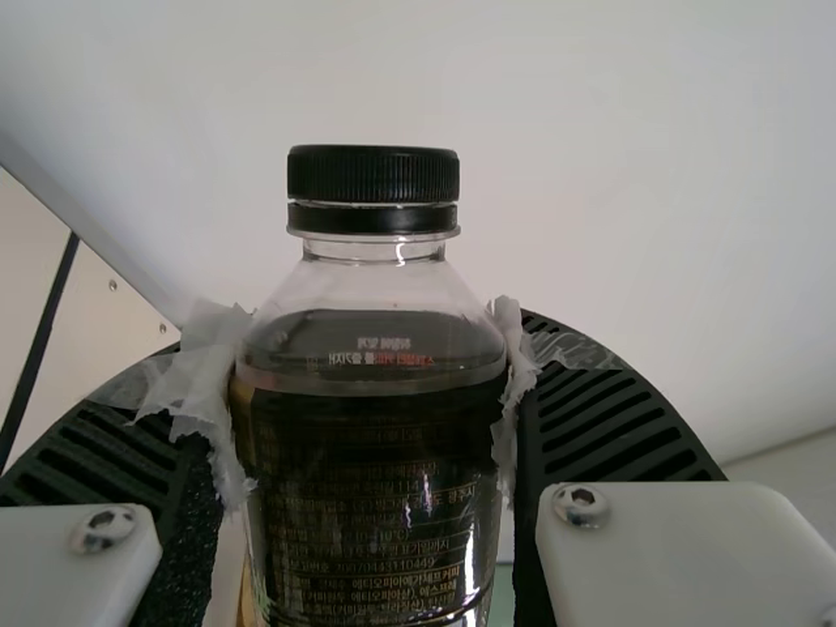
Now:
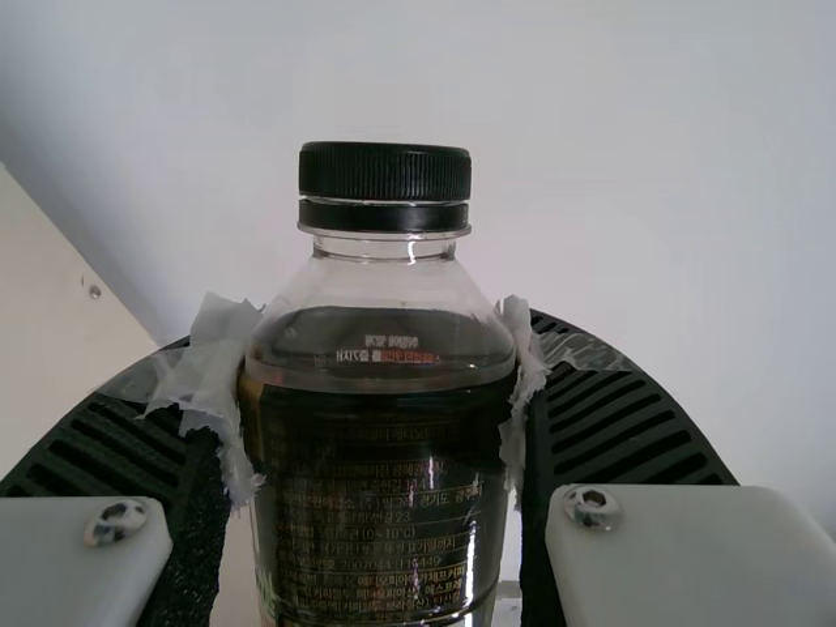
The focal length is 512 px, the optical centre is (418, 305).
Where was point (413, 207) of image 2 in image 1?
moved
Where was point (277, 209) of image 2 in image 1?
[186, 26]
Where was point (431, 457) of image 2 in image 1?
moved
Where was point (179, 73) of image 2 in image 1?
out of view
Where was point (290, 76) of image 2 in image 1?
out of view
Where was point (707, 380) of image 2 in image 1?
[720, 266]
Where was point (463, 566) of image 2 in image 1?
moved
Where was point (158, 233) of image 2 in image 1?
[37, 65]
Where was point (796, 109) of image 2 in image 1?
out of view
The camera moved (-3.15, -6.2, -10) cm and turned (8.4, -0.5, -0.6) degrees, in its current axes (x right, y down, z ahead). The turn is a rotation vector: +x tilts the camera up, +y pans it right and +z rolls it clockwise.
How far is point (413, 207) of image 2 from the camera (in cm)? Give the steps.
In image 1: it moved, so can't triangulate
Depth ≈ 9.8 cm
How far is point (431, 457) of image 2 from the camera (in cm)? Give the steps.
In image 1: it moved, so can't triangulate
Depth ≈ 9.2 cm
